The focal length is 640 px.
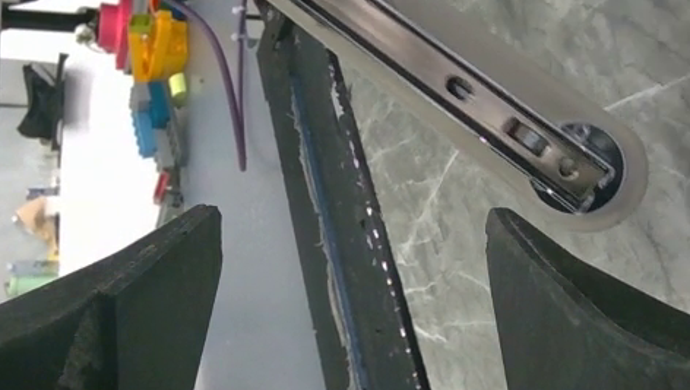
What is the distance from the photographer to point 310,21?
188mm

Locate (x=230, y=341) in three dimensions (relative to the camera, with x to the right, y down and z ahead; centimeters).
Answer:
(-12.2, 15.4, 69.7)

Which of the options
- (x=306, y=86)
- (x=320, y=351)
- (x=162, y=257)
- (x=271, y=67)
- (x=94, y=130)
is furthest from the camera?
(x=94, y=130)

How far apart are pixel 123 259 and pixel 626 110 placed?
0.18m

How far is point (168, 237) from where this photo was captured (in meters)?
0.12

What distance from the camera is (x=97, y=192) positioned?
2663 millimetres

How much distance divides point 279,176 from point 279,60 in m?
0.10

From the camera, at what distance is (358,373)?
0.41m

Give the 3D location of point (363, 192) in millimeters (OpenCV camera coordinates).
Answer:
(12, -2, 415)

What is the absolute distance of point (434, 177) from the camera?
34.0 cm

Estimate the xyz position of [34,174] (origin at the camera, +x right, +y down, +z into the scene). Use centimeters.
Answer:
(-144.5, -10.0, 301.2)

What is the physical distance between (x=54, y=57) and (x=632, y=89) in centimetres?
325.4

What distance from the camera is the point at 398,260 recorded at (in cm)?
37.5

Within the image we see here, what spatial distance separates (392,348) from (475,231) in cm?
10.5

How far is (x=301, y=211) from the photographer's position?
0.50m

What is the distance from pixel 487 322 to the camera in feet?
0.98

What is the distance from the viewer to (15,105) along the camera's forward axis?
306.7 centimetres

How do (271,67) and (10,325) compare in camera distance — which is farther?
(271,67)

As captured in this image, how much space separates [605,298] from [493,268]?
49 millimetres

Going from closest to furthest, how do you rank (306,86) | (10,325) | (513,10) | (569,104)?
(10,325) < (569,104) < (513,10) < (306,86)

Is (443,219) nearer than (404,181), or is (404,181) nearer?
(443,219)

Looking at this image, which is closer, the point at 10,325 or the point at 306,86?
the point at 10,325

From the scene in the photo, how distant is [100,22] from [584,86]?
1448 millimetres
